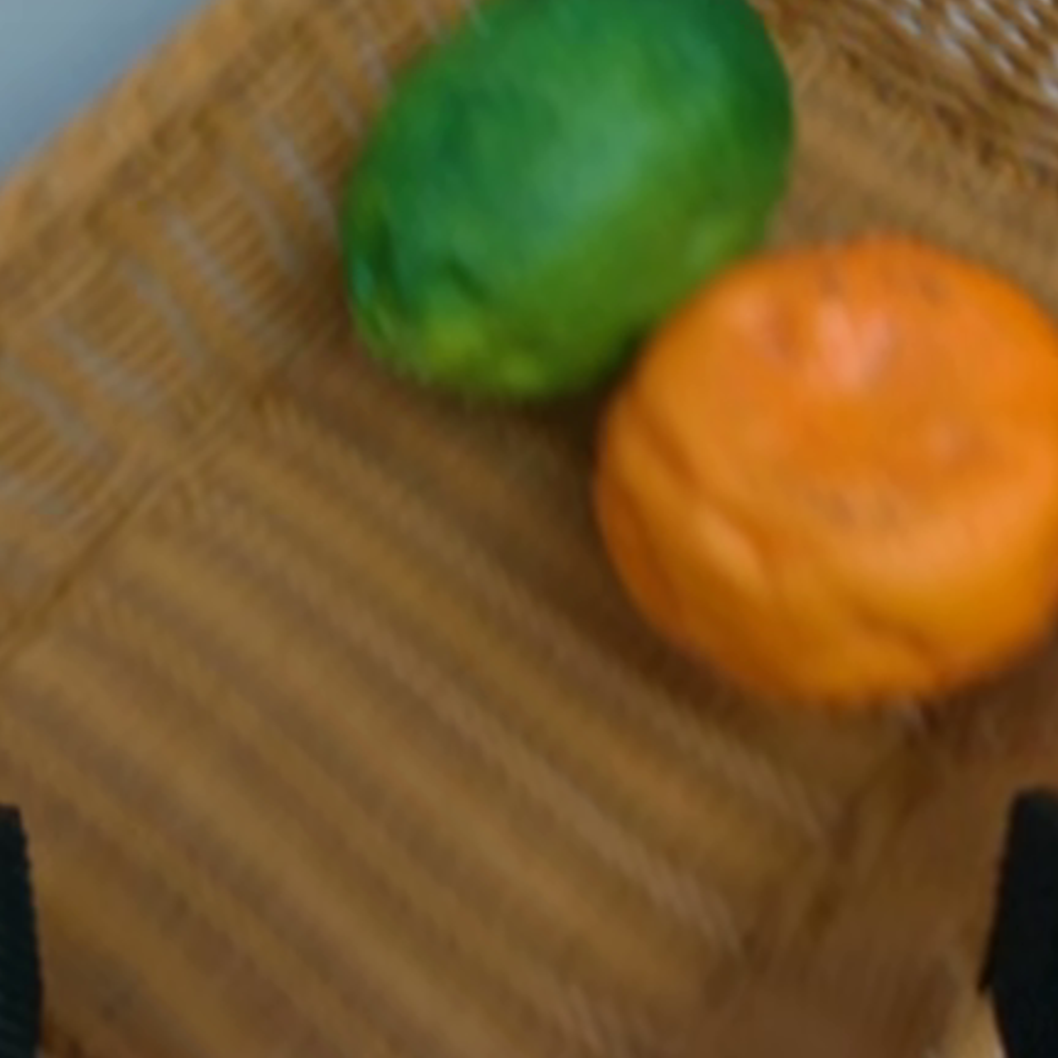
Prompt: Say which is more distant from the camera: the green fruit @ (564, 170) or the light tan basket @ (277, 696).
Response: the light tan basket

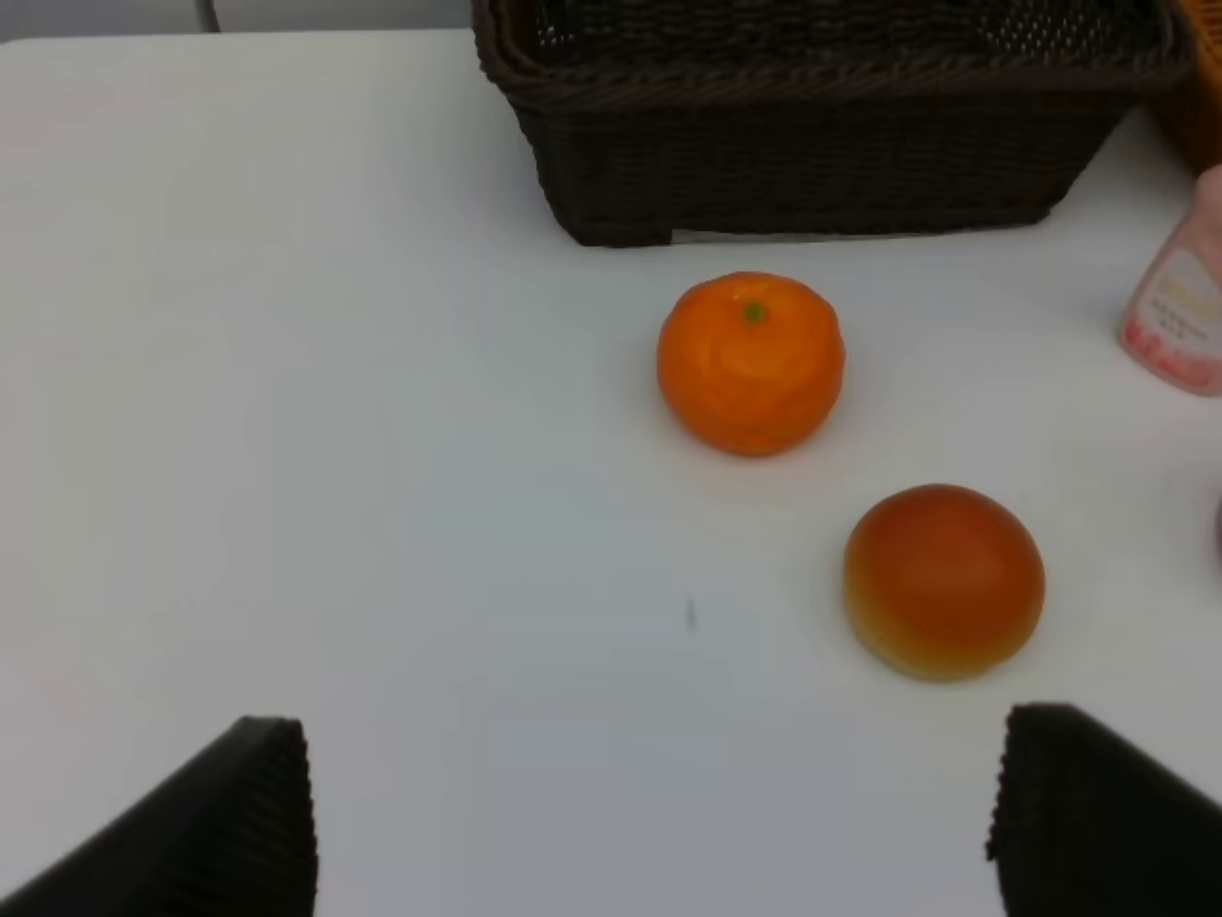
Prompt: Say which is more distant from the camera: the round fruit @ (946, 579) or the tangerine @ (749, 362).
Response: the tangerine

